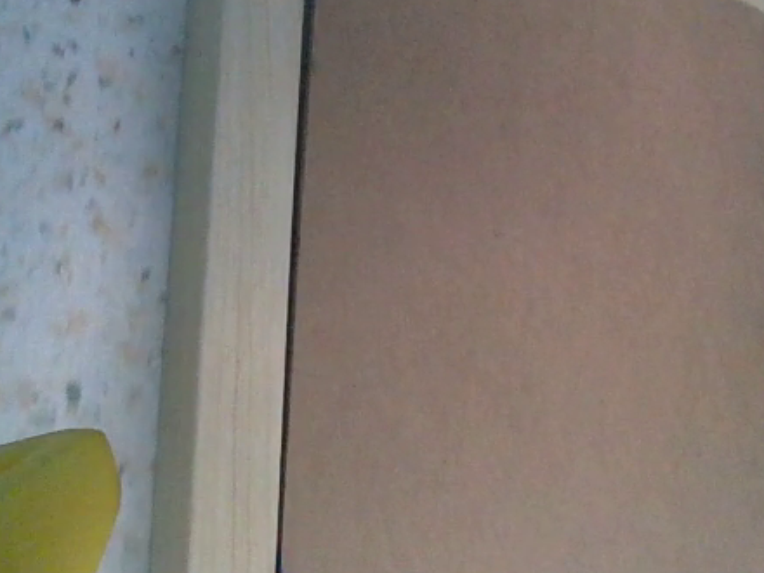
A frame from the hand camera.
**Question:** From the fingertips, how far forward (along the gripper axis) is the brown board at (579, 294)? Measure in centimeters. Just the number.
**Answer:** 11.8

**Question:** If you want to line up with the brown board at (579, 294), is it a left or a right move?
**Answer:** right

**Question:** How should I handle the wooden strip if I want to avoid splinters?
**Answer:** Hold it gently, without sliding your fingers.

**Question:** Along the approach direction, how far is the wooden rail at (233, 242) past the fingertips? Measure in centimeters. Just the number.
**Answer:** 6.6

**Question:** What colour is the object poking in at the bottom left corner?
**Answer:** It is yellow.

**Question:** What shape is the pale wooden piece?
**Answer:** It is a long, straight strip.

